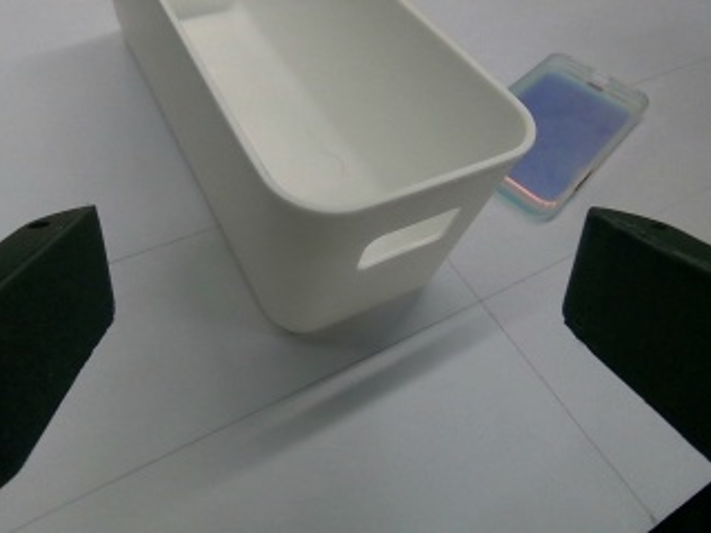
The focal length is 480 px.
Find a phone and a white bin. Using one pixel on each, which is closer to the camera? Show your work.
Phone: at (585, 107), depth ≈ 32.5 cm
White bin: at (354, 136), depth ≈ 26.7 cm
Comparison: 26.7 < 32.5
Closer to the camera: white bin
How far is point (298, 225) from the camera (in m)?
0.139
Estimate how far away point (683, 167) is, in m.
0.301
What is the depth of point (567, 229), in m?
0.264
